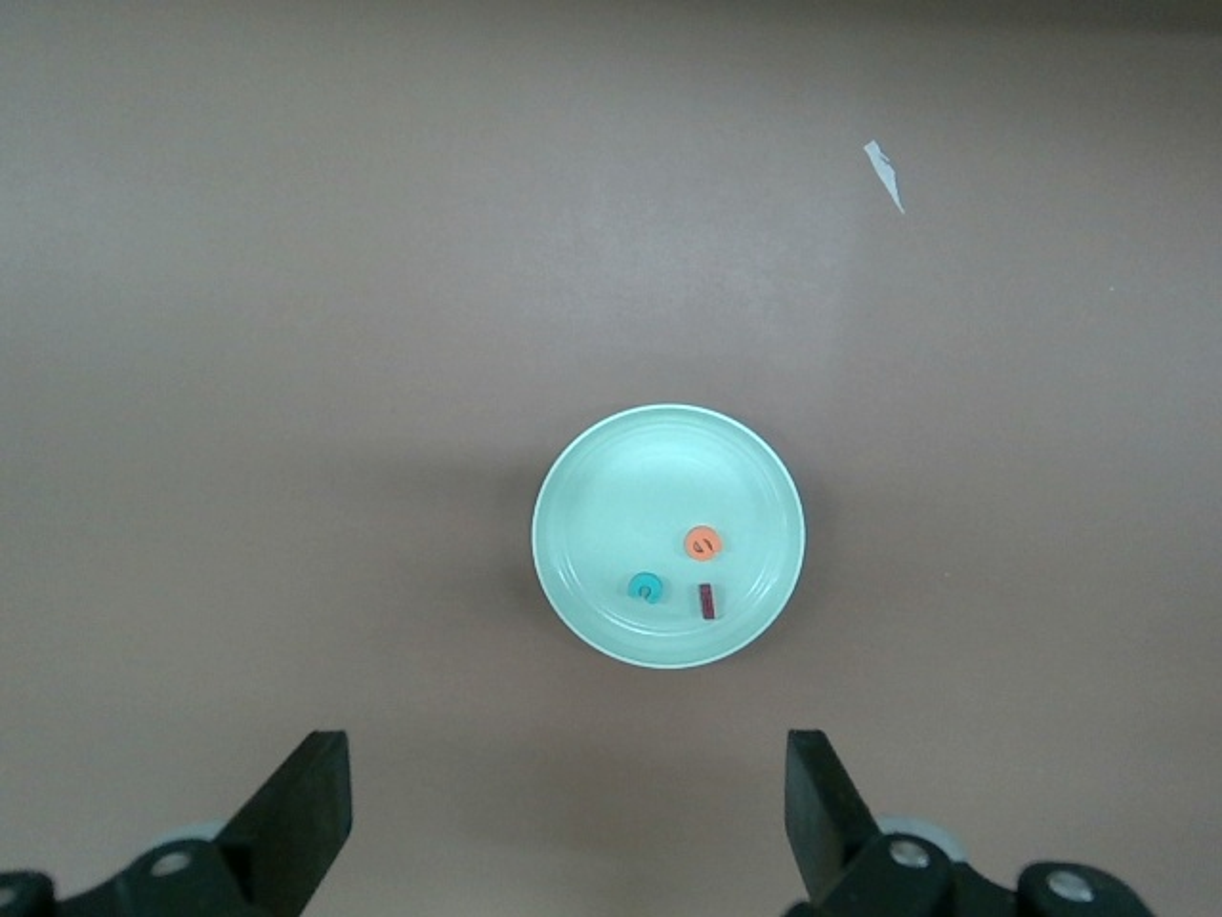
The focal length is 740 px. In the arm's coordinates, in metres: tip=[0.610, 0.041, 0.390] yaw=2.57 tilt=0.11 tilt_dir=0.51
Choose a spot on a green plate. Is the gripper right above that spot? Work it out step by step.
Green plate: at (650, 488)
Where the gripper would land: (629, 456)
Error right in the picture: about 0.015 m
Error up in the picture: about -0.025 m
Picture right, in the arm's axes = (cos(yaw), sin(yaw)) = (cos(2.57), sin(2.57)) = (-0.841, 0.541)
Picture up, in the arm's axes = (-sin(yaw), cos(yaw)) = (-0.541, -0.841)
Move = error right * picture right + error up * picture up = 0.015 * (-0.841, 0.541) + (-0.025) * (-0.541, -0.841) = (0.001, 0.029) m
New position = tip + move = (0.610, 0.041) + (0.001, 0.029) = (0.611, 0.070) m
Distance to move = sqrt(0.001^2 + 0.029^2) = 0.029 m
Lined up (within 0.02 m)? 0.029 >= 0.02, so no
